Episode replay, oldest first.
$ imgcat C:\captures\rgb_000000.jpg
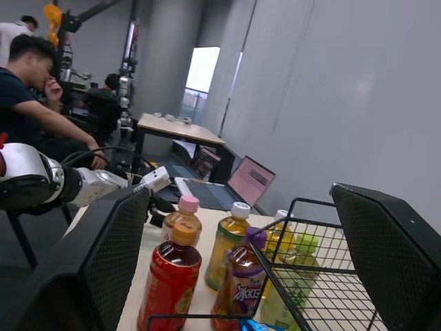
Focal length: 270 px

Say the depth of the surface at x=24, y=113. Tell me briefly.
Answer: 982 millimeters.
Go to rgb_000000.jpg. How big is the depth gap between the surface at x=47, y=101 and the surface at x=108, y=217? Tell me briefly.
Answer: Estimated 1147 millimeters.
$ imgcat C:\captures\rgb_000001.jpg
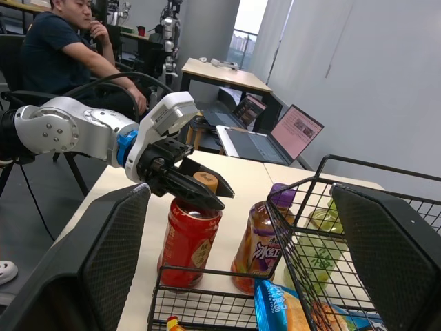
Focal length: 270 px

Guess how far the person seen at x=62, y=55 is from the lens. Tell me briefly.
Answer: Depth: 1105 millimeters.
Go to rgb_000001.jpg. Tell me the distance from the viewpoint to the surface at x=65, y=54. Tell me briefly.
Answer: That's 1100 millimeters.
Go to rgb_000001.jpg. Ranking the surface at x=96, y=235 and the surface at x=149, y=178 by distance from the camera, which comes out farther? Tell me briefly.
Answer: The more distant is the surface at x=149, y=178.
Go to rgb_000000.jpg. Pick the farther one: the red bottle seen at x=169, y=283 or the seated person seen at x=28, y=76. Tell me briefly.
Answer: The seated person lies farther out.
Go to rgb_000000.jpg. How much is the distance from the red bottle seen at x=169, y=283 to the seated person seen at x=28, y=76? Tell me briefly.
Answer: 1205 millimeters
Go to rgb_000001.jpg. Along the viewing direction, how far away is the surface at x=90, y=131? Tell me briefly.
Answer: It's roughly 299 millimeters from the lens.
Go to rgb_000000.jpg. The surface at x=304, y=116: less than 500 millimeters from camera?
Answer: no
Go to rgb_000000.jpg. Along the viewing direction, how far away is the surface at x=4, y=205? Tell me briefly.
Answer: It's 308 millimeters away.
